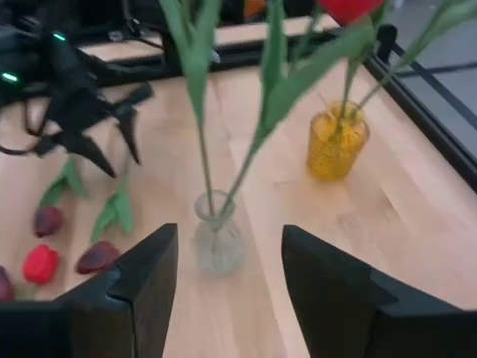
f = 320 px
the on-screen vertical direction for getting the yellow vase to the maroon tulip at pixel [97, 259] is down
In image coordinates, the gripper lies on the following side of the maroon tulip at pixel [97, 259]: right.
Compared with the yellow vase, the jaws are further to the left in the image.
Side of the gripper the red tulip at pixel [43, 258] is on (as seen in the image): left
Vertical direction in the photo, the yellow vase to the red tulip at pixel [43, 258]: down.
